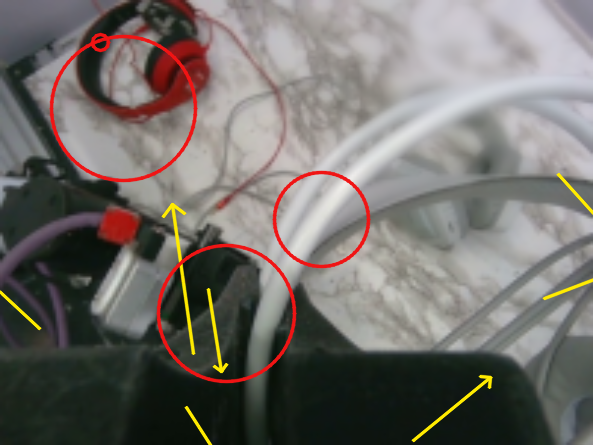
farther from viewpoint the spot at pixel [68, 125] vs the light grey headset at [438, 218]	spot at pixel [68, 125]
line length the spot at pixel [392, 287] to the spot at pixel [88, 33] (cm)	56.1
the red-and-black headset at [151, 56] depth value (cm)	51.5
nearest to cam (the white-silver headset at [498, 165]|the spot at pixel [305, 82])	white-silver headset at [498, 165]
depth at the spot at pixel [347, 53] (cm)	59.8
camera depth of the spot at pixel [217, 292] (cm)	26.9
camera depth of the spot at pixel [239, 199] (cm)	56.4
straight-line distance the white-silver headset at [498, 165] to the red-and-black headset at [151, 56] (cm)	45.1
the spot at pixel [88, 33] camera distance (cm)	57.2
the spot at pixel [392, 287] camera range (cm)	54.0
